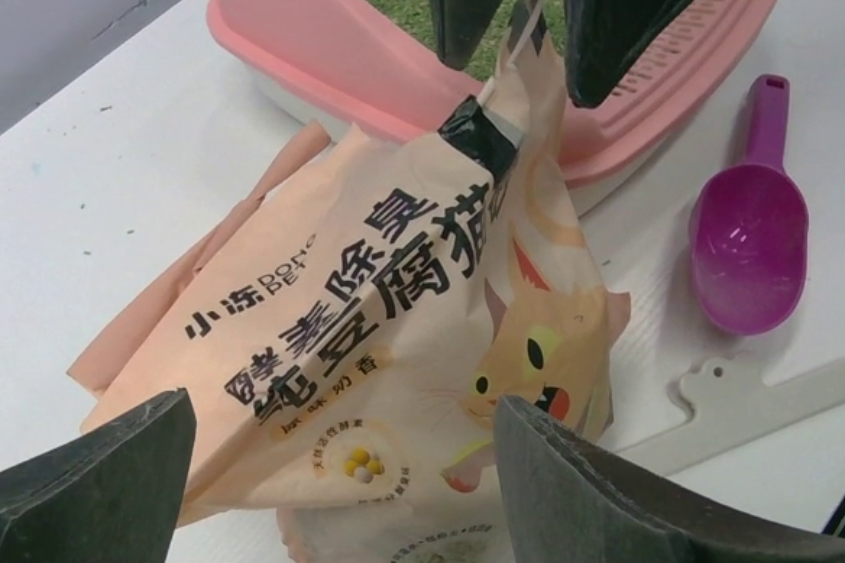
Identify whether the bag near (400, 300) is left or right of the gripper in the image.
Easy: right.
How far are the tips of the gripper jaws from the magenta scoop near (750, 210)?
337 millimeters in a straight line.
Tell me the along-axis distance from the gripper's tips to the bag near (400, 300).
About 66 millimeters.
